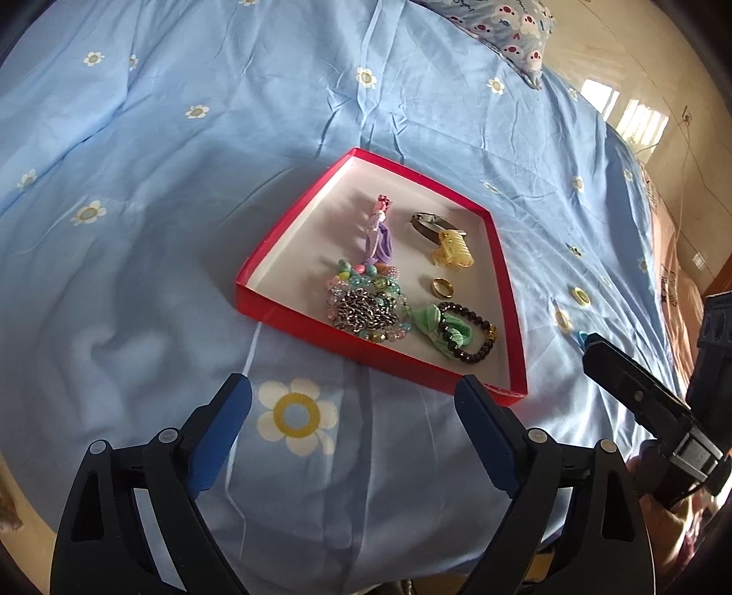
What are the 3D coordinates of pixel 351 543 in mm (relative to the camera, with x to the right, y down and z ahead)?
(-1, 126, 106)

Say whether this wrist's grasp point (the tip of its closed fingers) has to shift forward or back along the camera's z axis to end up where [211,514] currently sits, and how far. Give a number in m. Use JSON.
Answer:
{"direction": "back", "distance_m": 0.028}

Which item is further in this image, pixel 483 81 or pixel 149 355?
pixel 483 81

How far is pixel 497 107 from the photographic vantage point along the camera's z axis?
47.2 cm

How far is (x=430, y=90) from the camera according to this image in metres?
0.452

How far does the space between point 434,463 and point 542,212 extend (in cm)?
58.3

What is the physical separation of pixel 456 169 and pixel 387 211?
271 mm

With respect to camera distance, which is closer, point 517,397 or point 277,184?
point 517,397

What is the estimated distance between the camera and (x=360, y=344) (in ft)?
0.528

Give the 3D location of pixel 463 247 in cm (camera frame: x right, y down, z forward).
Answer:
(10.7, -5.1, 25.5)

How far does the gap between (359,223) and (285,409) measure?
19.1 cm

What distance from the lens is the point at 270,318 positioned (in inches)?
6.55

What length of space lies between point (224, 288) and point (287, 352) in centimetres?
6.5

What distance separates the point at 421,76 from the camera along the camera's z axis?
43.4 centimetres

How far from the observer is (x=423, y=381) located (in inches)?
6.79

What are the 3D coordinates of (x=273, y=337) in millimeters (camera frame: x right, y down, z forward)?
(-49, 23, 169)

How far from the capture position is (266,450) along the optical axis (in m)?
0.131

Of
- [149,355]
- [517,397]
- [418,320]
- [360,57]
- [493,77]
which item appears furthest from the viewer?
[493,77]

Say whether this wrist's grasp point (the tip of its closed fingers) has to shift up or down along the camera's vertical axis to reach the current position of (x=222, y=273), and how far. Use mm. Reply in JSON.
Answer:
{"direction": "up", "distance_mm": 55}

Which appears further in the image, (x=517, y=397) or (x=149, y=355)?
(x=517, y=397)

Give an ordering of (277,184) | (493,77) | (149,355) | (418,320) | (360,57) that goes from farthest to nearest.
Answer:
(493,77) → (360,57) → (277,184) → (418,320) → (149,355)

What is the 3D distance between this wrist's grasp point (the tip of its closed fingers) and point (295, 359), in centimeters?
4.8

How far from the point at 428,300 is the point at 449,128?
0.459 m

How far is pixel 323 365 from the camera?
167mm

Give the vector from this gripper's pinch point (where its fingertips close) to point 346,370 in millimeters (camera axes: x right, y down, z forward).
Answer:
(-3, 8, 40)

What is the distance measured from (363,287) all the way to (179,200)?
217 millimetres

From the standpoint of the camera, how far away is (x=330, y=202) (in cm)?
28.1
